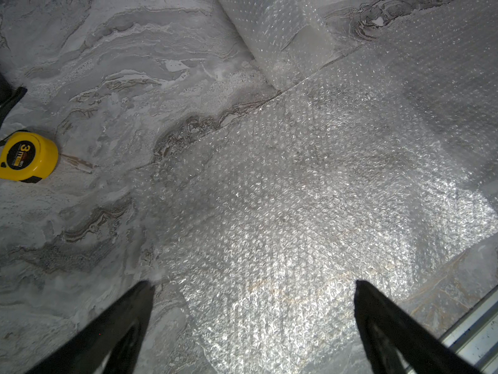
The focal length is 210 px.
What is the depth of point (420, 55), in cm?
35.4
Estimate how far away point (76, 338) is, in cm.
6.3
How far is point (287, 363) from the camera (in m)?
0.242
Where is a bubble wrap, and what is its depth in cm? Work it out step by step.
Location: (317, 196)
Edge pixels: (184, 296), (436, 140)
Apparent size = sqrt((436 - 184)^2 + (296 - 140)^2) = 296 px
Actual size: about 41.1 cm
Distance from the camera = focal length * actual size / apparent size = 210 * 41.1 / 296 = 29.2 cm
